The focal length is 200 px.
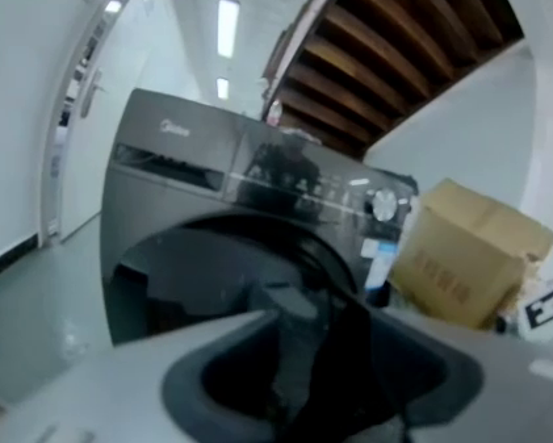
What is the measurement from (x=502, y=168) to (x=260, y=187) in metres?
1.608

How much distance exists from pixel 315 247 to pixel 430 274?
699 millimetres

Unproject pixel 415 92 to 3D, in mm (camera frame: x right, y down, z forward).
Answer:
(1184, -1172, 1274)

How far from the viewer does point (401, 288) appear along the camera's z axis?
85.5 centimetres

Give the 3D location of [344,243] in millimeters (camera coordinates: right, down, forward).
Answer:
(127, 43, 355)

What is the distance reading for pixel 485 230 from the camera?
483 mm

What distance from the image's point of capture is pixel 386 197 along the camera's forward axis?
1.104ft

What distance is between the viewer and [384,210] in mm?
340

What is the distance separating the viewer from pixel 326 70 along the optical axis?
4.458 feet

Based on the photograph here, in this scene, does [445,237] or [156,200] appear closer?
[156,200]

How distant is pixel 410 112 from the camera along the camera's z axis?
1.456m

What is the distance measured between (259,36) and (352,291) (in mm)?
2907

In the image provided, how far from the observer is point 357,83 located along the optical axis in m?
1.364

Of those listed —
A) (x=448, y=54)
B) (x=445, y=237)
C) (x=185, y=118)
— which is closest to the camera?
(x=185, y=118)

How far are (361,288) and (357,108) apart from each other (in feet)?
5.883

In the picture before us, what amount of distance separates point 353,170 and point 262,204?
0.171 metres

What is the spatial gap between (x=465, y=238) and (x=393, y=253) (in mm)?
471

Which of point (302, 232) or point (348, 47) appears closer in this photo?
point (302, 232)

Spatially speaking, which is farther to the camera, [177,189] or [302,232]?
[302,232]

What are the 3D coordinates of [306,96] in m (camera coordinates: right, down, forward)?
(0.242, -1.182, 1.663)

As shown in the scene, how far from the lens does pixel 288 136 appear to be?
29.4cm

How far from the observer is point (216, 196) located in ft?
0.985

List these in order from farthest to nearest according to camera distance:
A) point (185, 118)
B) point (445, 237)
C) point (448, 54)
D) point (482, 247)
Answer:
point (448, 54)
point (445, 237)
point (482, 247)
point (185, 118)
